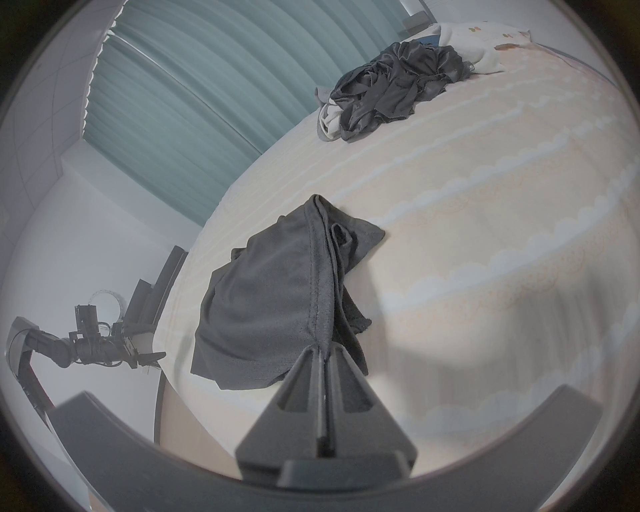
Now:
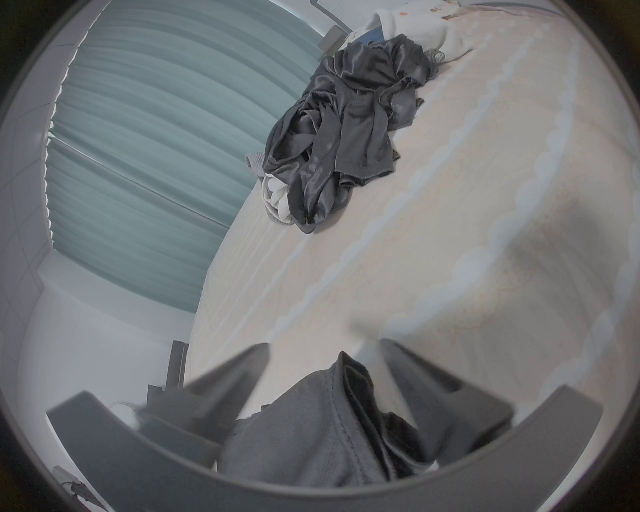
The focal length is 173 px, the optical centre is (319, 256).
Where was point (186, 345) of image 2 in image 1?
[186, 252]
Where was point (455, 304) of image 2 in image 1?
[408, 160]
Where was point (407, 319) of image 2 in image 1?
[385, 166]
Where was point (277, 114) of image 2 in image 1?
[344, 67]
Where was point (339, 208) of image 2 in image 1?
[369, 130]
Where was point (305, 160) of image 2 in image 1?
[358, 99]
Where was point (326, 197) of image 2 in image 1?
[363, 121]
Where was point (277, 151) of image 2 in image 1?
[343, 88]
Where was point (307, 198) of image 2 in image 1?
[351, 120]
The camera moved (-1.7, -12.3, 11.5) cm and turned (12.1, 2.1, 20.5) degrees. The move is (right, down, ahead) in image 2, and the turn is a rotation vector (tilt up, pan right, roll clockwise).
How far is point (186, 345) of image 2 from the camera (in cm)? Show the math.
In image 1: (186, 252)
Lens distortion: too large to triangulate
Depth: about 179.6 cm
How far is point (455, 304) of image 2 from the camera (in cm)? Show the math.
In image 1: (408, 160)
Lens distortion: too large to triangulate
Depth: about 7.6 cm
